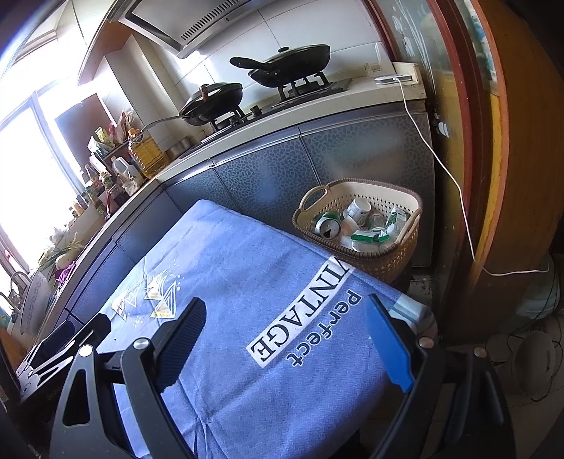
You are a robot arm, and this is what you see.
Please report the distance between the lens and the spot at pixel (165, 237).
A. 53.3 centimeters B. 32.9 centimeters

A. 53.3 centimeters

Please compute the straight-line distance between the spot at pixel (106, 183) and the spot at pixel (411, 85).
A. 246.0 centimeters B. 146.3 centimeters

B. 146.3 centimeters

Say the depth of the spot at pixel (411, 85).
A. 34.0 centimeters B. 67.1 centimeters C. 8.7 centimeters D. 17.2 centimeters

A. 34.0 centimeters

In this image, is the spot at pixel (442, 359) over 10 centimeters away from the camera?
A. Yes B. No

B. No

